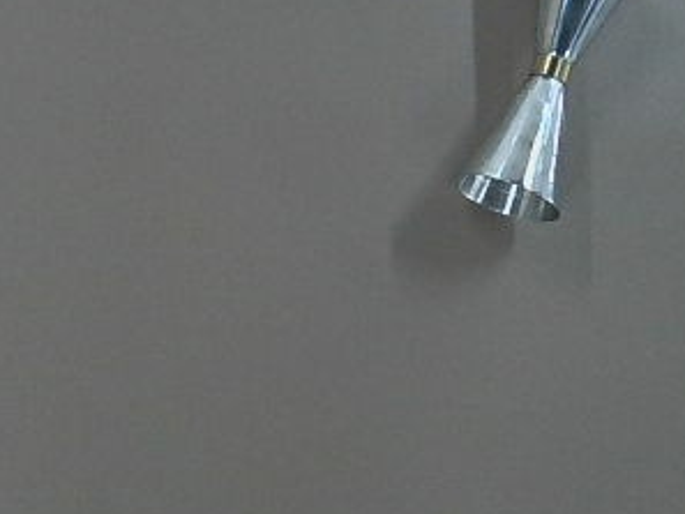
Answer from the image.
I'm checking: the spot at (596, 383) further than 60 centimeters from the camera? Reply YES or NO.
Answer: NO
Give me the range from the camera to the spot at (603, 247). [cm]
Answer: 41.7 centimeters
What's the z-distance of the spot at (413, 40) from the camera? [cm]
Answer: 41.7 centimeters
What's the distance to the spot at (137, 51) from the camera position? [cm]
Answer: 39.4 centimeters
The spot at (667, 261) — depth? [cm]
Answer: 42.2 centimeters
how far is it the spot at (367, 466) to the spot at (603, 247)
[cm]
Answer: 12.5 centimeters
